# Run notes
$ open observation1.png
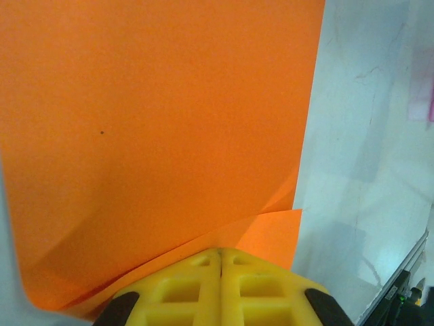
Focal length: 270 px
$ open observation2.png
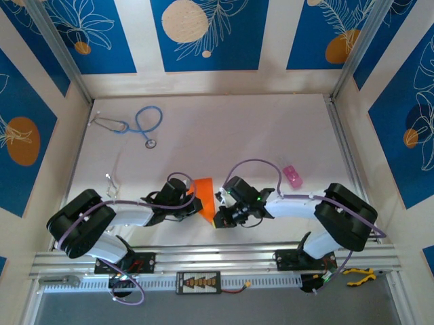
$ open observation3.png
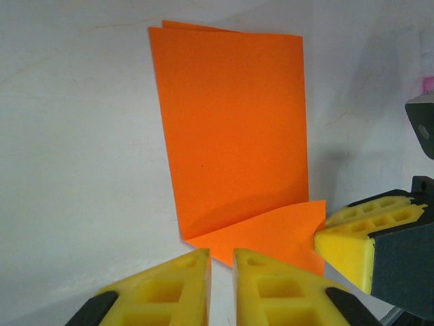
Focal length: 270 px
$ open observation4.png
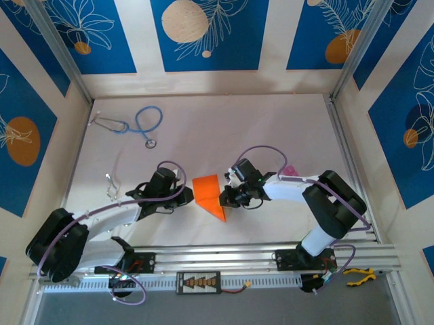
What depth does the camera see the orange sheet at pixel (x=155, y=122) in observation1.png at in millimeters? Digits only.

66

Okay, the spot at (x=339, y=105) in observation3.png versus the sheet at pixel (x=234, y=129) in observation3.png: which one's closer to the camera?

sheet at pixel (x=234, y=129) in observation3.png

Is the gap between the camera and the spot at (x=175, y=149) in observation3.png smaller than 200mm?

yes

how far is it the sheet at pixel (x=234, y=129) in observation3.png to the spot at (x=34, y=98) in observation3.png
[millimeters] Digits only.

93

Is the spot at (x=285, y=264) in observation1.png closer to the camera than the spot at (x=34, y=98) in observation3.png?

no

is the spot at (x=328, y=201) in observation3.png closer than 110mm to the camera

no

